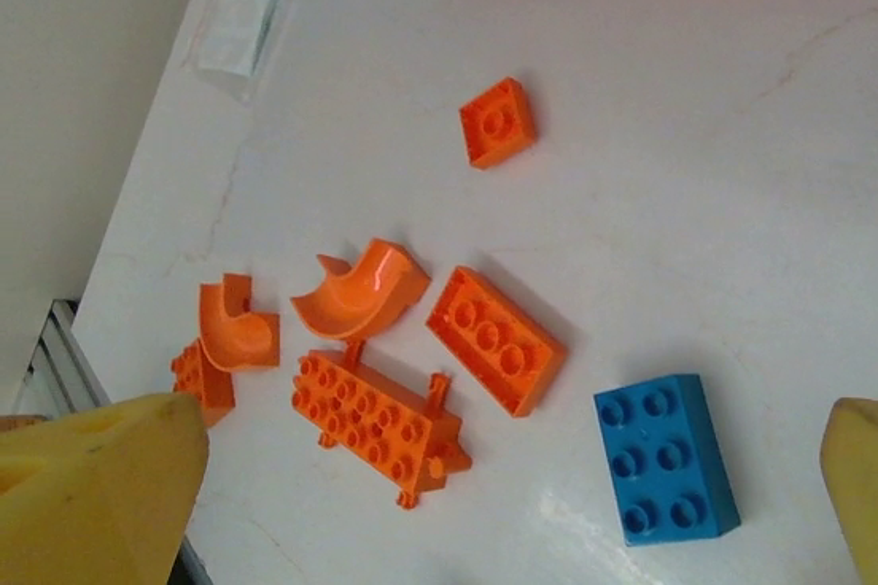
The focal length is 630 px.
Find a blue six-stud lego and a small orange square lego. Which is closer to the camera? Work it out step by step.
Blue six-stud lego: at (664, 458), depth ≈ 19.4 cm
Small orange square lego: at (498, 121), depth ≈ 28.5 cm
Compare the depths: 19.4 < 28.5
Answer: blue six-stud lego
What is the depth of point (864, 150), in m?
0.20
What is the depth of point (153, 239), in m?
0.51
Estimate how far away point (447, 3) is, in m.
0.34
